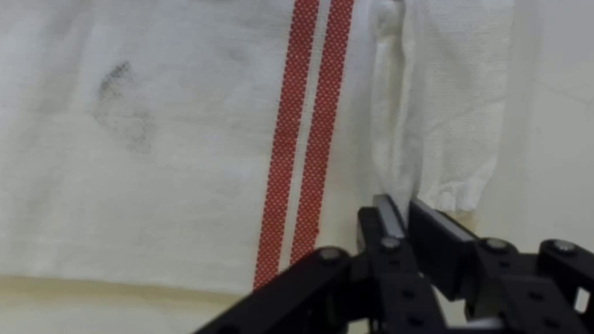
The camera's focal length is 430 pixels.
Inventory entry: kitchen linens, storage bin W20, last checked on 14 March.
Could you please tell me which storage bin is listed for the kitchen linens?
The kitchen linens are listed in storage bin W20.
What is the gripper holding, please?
The gripper is holding a bunched-up part of a white cloth with red stripes.
Would you say the surface at column 65, row 199 sits under 8 centimetres away from the camera? (Y/N)
N
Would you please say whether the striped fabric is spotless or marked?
It is marked, with a dark grey smudge on its left part.
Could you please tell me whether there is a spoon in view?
No, there is no spoon in view.
